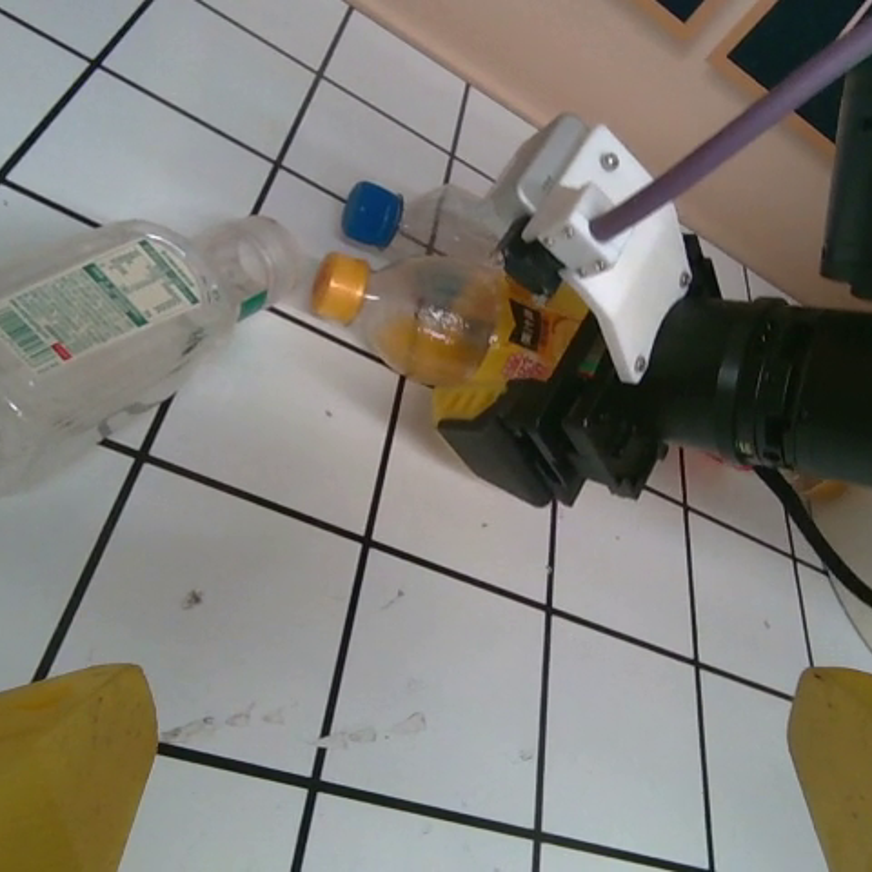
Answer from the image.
1. Is the yellow-capped bottle located at (442, 318) left or right of the robot hand? Return JSON.
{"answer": "left"}
2. How far away along the pointing direction is the yellow-capped bottle located at (442, 318) from the gripper fingertips? In mm, please. Return JSON.
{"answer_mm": 233}
